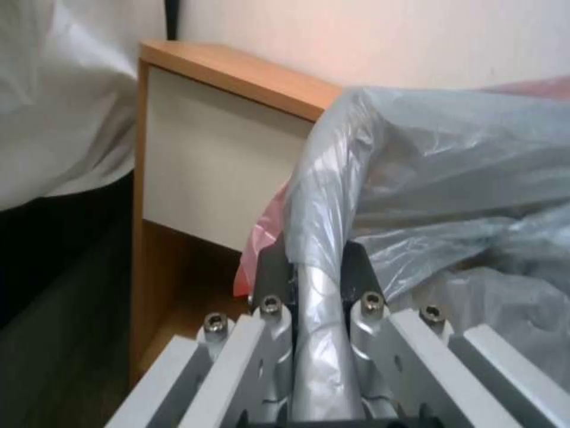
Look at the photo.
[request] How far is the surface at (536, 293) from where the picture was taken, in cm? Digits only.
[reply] 16.5
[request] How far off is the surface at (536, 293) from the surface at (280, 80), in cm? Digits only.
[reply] 33.2
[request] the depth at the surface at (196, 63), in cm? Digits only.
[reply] 31.4
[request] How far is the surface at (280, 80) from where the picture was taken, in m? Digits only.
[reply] 0.403
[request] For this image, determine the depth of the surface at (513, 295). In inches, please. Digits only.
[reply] 6.6
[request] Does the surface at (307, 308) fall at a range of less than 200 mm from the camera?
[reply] Yes.
